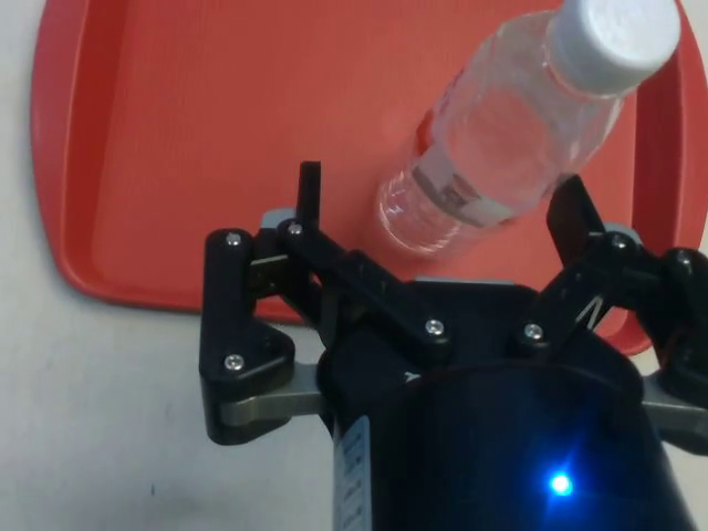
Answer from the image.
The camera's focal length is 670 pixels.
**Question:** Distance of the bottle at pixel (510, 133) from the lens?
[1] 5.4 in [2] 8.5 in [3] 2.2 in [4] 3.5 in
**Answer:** 2

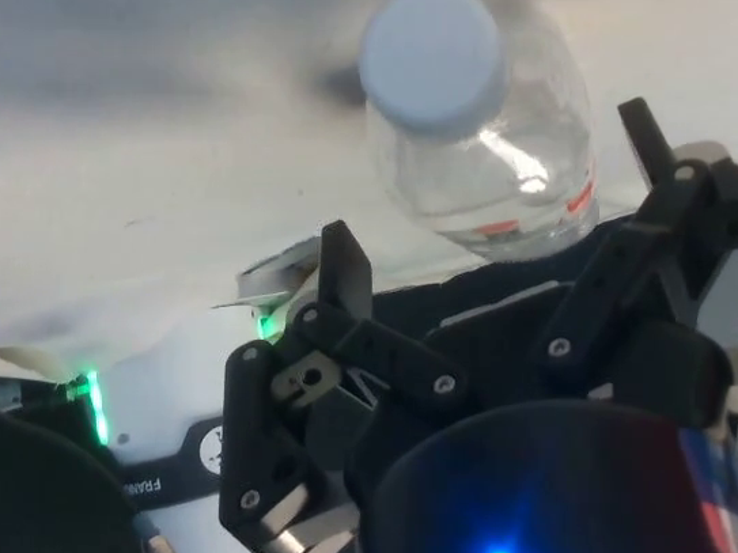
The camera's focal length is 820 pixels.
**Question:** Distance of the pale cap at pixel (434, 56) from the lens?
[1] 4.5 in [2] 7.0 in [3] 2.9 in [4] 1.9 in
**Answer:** 2

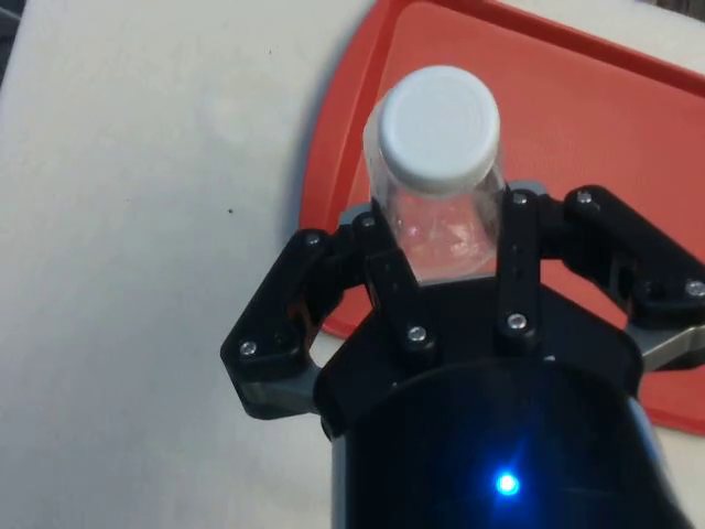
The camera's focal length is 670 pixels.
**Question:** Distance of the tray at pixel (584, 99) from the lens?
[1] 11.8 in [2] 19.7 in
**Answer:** 2

